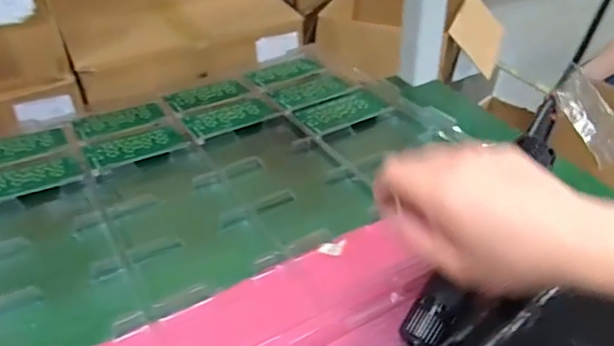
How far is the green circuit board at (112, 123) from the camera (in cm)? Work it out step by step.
Edge pixels: (74, 130), (162, 110)
Physical span ≈ 11.1 cm
Span in the image = √((162 - 74)² + (130 - 110)²) = 90 px
Focal length ≈ 530 px
Depth = focal length · physical span / span in the image = 530 · 11.1 / 90 = 65.4 cm
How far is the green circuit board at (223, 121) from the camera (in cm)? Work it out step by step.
Edge pixels: (189, 129), (272, 107)
Physical span ≈ 10.6 cm
Span in the image = √((272 - 189)² + (129 - 107)²) = 86 px
Depth = focal length · physical span / span in the image = 530 · 10.6 / 86 = 65.3 cm
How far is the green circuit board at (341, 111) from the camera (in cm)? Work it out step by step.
Edge pixels: (304, 125), (381, 98)
Physical span ≈ 10.1 cm
Span in the image = √((381 - 304)² + (125 - 98)²) = 82 px
Depth = focal length · physical span / span in the image = 530 · 10.1 / 82 = 65.3 cm
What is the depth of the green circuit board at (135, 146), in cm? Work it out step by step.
Edge pixels: (87, 159), (181, 133)
Physical span ≈ 11.2 cm
Span in the image = √((181 - 87)² + (159 - 133)²) = 98 px
Depth = focal length · physical span / span in the image = 530 · 11.2 / 98 = 60.6 cm
